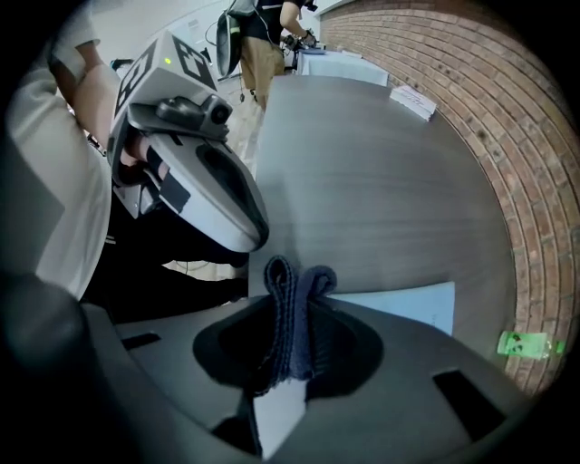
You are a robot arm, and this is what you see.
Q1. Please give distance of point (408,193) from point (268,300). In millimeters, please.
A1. Roughly 266 mm.

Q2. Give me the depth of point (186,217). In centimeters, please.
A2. Maybe 8.1 cm.

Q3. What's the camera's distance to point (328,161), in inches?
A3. It's roughly 8.5 in from the lens.

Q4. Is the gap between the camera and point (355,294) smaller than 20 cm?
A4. yes

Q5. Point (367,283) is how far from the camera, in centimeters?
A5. About 15.2 cm.

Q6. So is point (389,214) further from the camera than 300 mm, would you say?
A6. no

